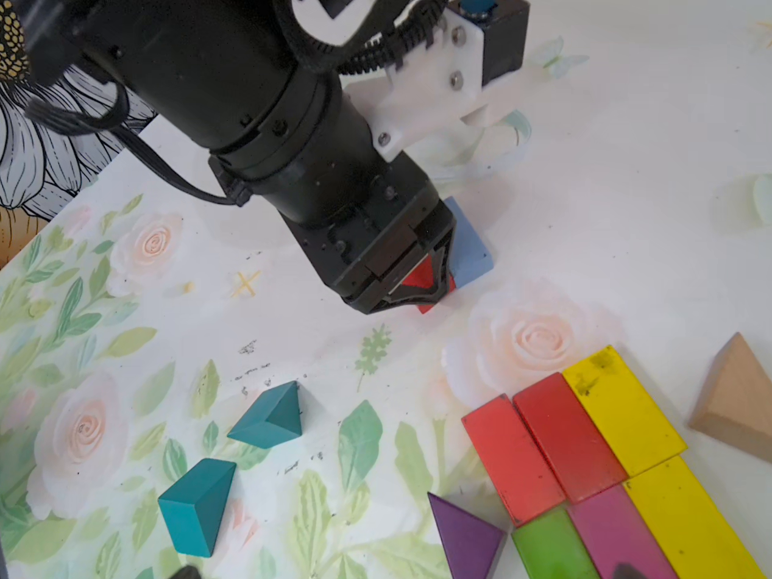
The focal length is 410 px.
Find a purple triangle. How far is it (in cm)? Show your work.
Location: (467, 550)
Edges: (446, 559), (504, 542)
Size in the image = √((504 − 446)² + (559 − 542)²) = 60 px
Actual size ≈ 2.8 cm
Depth = focal length × actual size ÷ size in the image = 410 × 2.8 ÷ 60 = 19.1 cm
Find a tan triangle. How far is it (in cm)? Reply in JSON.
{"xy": [748, 406], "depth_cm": 18.2}
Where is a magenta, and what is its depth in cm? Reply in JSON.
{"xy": [622, 536], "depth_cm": 18.9}
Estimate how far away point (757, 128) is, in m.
0.257
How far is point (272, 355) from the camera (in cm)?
31.0
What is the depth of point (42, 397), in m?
0.374
